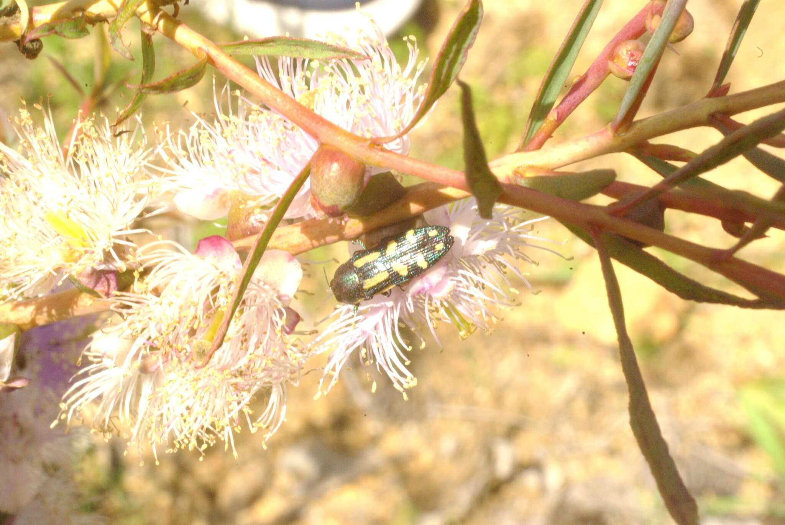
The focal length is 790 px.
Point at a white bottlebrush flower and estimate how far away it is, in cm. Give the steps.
Pixel: (278, 139)
Opposite edges: (174, 189), (417, 59)
Apparent size = √((417 − 174)² + (189 − 59)²) = 276 px
True size ≈ 3.1 cm
Depth = focal length × true size / apparent size = 790 × 3.1 / 276 = 8.9 cm
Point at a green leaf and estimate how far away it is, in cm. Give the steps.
Pixel: (665, 273)
Opposite edges: (562, 223), (780, 309)
Apparent size = √((780 − 562)² + (309 − 223)²) = 234 px
True size ≈ 2.0 cm
Depth = focal length × true size / apparent size = 790 × 2.0 / 234 = 6.8 cm
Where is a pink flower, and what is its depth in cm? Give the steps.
Pixel: (436, 293)
Opposite edges: (322, 380), (544, 217)
Apparent size = √((544 − 322)² + (380 − 217)²) = 275 px
True size ≈ 3.2 cm
Depth = focal length × true size / apparent size = 790 × 3.2 / 275 = 9.2 cm
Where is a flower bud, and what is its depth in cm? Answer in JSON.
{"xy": [335, 180], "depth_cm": 6.9}
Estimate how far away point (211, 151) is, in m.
0.092
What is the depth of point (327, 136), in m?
0.070
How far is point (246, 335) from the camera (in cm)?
8.7
